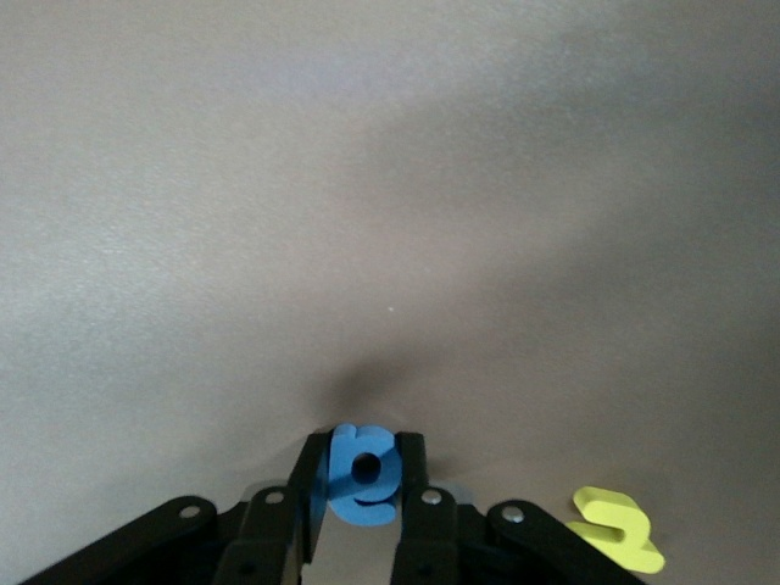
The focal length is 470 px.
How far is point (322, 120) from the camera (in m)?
0.136
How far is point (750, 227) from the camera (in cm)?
14.4
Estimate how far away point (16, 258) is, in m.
0.142
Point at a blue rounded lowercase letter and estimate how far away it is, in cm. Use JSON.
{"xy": [363, 479], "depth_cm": 15.1}
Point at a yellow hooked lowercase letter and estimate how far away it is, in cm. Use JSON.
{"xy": [617, 531], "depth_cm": 16.1}
